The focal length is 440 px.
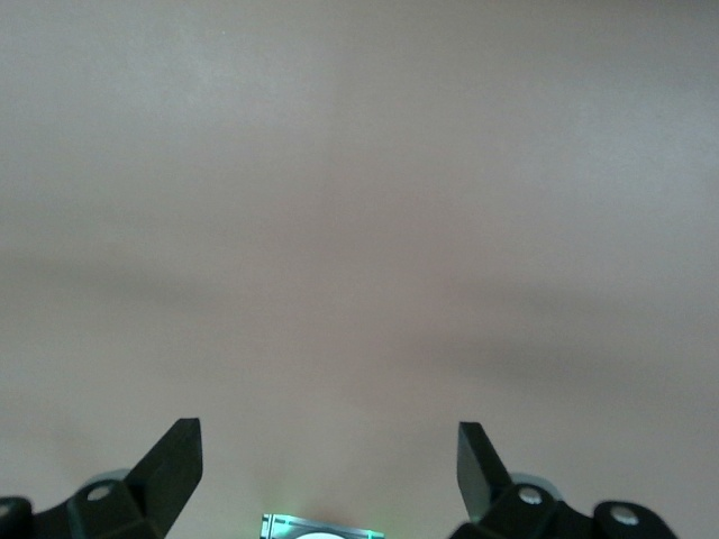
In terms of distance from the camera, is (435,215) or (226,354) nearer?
(435,215)

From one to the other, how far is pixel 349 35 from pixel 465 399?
1.643ft

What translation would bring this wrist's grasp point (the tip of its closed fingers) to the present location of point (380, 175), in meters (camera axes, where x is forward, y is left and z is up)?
(0.384, -0.033, 0.180)

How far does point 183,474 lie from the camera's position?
0.440 feet

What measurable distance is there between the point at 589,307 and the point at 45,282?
748 millimetres

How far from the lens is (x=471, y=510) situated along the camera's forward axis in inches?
5.14

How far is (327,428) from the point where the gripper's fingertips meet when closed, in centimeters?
50.8

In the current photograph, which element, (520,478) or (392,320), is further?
(520,478)

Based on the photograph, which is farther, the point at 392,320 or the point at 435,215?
the point at 392,320

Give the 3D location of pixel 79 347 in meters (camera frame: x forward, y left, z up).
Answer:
(0.625, 0.410, -0.111)

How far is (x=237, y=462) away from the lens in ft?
2.171

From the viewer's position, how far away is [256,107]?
1.749ft

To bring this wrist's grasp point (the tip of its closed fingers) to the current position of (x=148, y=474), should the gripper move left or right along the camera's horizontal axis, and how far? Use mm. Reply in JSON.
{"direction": "left", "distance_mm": 46}

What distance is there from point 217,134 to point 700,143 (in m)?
0.592

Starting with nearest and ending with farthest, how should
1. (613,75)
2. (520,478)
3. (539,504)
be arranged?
(539,504) → (613,75) → (520,478)

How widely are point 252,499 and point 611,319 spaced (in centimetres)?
59.5

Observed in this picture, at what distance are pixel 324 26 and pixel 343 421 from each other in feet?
1.722

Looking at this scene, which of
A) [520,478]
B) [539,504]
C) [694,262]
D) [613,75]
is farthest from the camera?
[520,478]

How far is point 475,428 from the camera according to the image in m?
0.138

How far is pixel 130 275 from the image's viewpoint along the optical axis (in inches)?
23.40

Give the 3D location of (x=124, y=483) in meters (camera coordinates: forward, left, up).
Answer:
(0.111, 0.061, -0.055)

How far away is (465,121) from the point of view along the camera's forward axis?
52.8 centimetres

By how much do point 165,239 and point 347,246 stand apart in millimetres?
244

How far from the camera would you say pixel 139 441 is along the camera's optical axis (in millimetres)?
660

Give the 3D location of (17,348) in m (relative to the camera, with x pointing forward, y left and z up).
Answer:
(0.628, 0.503, -0.113)

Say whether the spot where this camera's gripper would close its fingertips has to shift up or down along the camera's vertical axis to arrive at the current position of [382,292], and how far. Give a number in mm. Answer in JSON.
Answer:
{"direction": "up", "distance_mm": 31}

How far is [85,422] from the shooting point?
655 millimetres
